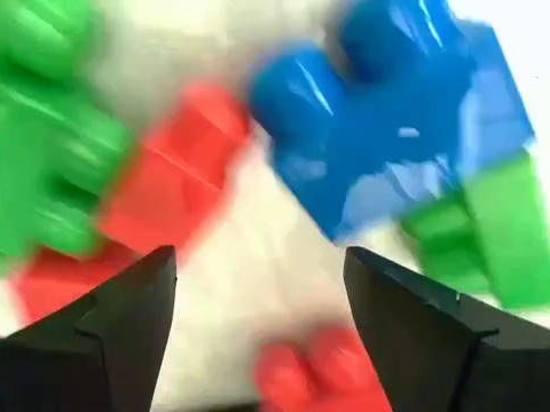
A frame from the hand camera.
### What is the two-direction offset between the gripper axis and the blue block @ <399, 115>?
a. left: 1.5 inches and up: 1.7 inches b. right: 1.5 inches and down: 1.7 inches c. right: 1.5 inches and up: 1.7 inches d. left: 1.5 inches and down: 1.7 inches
c.

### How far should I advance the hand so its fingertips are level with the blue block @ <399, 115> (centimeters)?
1.1 centimeters

